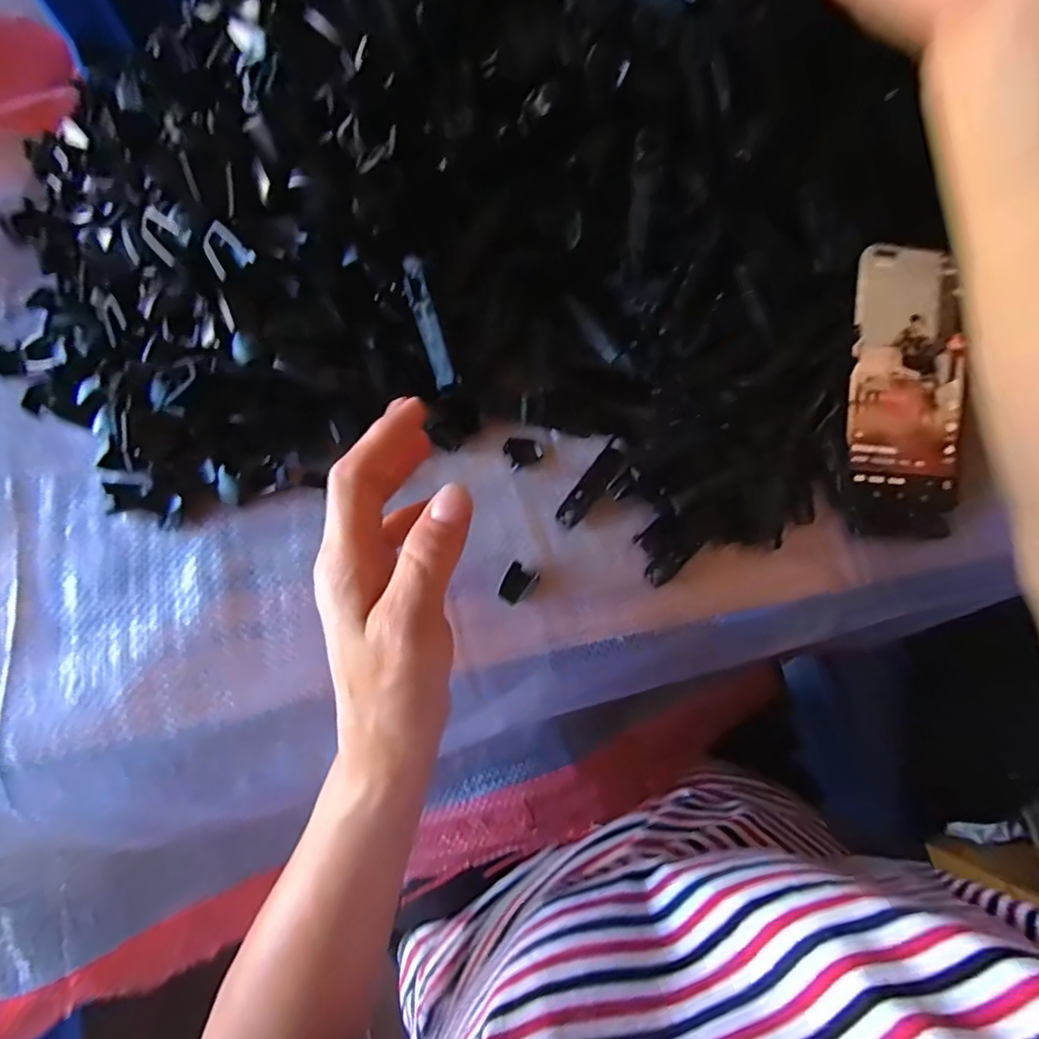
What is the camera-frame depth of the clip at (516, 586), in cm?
31.1
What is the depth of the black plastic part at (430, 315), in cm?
29.3
